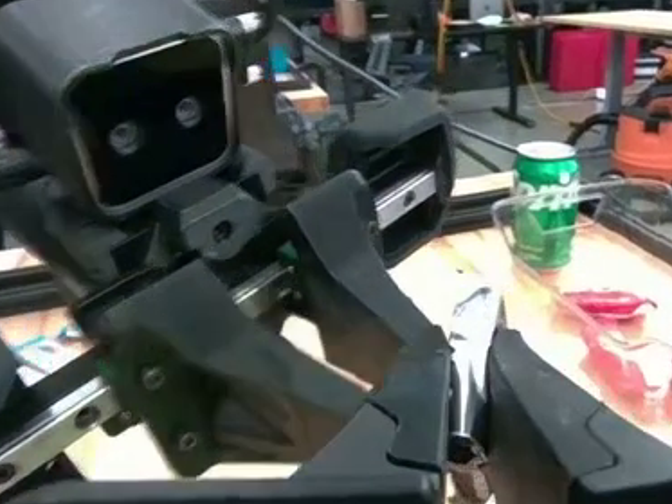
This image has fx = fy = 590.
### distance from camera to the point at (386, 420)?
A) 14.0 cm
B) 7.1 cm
B) 7.1 cm

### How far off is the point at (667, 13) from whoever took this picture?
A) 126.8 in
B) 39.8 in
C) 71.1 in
A) 126.8 in

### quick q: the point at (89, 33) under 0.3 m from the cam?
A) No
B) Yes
B) Yes

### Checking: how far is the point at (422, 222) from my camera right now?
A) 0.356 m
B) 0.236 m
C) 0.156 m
B) 0.236 m

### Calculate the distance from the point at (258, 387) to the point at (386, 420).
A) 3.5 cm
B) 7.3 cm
B) 7.3 cm

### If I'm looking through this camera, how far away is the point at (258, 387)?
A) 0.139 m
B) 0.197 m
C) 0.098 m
A) 0.139 m

